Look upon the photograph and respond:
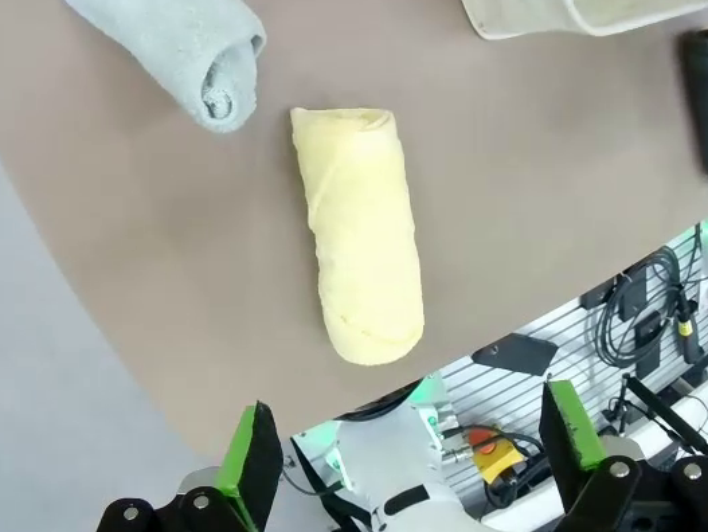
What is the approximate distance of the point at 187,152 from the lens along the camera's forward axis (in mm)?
373

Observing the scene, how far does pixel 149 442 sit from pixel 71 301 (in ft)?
1.915

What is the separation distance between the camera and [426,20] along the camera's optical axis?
0.376 m

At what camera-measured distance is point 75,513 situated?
1.575 m

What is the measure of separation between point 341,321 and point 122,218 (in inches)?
8.14

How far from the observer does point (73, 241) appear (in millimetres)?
375

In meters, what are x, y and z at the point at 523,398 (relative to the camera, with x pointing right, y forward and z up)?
(0.295, 0.796, -0.231)

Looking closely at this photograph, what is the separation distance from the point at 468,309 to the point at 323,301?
6.87 inches

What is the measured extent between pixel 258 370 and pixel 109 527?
392mm

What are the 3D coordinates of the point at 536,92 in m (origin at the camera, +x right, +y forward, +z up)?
(0.175, 0.426, 0.167)

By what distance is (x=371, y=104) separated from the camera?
1.296 ft

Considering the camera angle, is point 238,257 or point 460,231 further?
point 460,231

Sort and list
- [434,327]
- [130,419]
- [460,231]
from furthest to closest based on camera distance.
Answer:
1. [130,419]
2. [434,327]
3. [460,231]

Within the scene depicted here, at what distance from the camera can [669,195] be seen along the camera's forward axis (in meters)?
0.524

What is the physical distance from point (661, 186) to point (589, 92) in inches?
6.94

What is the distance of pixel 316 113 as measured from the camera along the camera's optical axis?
13.65 inches

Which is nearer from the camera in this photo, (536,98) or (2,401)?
(536,98)

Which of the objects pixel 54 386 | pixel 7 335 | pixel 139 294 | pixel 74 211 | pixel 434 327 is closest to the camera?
pixel 74 211

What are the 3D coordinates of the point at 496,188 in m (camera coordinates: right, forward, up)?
(0.138, 0.457, 0.075)

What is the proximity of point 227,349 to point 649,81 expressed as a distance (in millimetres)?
539

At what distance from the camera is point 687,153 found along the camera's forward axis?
19.92 inches

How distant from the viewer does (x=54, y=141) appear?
339mm

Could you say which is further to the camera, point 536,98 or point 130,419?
point 130,419
